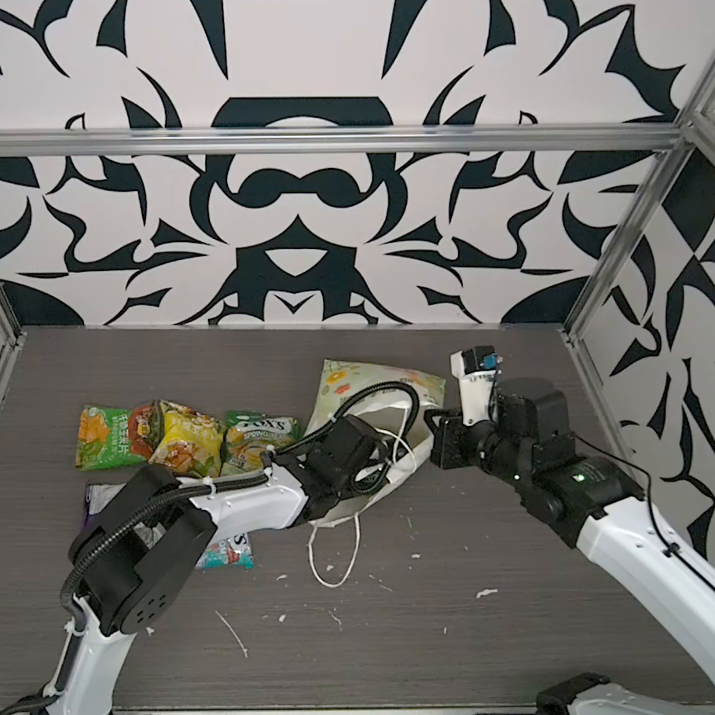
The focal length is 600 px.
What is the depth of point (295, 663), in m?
0.825
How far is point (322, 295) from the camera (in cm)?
123.0
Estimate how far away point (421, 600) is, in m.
0.878
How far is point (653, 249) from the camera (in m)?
1.051
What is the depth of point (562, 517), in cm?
56.2
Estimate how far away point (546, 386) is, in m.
0.596
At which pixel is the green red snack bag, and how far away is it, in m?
(108, 438), 1.021 m
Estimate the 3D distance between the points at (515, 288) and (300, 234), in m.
0.458
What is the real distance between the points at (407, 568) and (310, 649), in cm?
19.4
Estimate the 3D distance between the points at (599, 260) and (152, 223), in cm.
85.6
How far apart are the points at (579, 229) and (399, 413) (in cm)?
60.9
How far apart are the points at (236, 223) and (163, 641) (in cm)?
71.4
